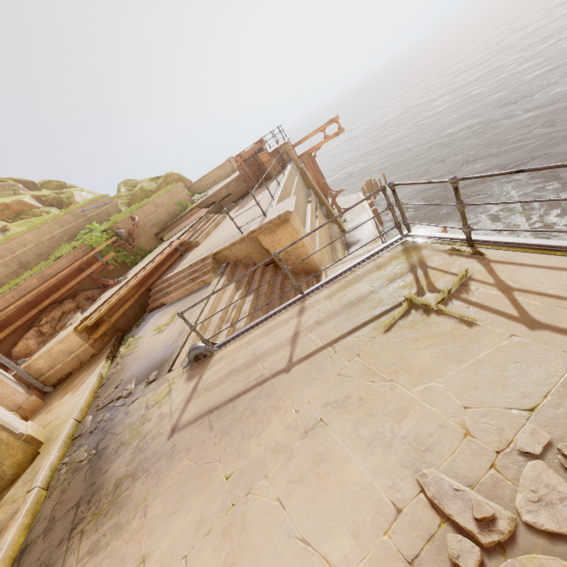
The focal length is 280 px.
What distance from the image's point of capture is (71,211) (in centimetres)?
1341

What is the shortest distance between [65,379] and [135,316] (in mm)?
2665

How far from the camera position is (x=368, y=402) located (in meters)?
2.89

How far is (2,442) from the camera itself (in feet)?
17.1

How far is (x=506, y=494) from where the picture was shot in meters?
1.86

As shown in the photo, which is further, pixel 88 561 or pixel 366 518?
pixel 88 561

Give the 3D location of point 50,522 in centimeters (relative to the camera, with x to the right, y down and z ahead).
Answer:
(-336, 344, 409)

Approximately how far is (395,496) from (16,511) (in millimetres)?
5852

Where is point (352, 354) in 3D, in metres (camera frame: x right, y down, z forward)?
(0.85, 0.88, 3.51)

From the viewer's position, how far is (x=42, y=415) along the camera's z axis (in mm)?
7254

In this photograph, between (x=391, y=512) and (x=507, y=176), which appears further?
(x=507, y=176)

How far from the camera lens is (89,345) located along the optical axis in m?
8.68

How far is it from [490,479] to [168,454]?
3680 millimetres

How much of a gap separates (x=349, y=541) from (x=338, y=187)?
40582 millimetres

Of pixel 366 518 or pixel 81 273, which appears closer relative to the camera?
pixel 366 518

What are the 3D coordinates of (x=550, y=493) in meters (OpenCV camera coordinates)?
(1.64, 1.29, 1.75)

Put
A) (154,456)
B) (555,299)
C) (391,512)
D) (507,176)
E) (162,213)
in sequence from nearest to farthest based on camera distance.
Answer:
(391,512)
(555,299)
(154,456)
(162,213)
(507,176)

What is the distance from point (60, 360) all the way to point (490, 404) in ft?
34.1

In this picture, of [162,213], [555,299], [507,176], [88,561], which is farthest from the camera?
[507,176]

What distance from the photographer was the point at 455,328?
3027mm

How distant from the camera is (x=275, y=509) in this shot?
2557mm

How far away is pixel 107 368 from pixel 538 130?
31379 millimetres

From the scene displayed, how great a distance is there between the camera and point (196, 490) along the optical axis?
10.4ft
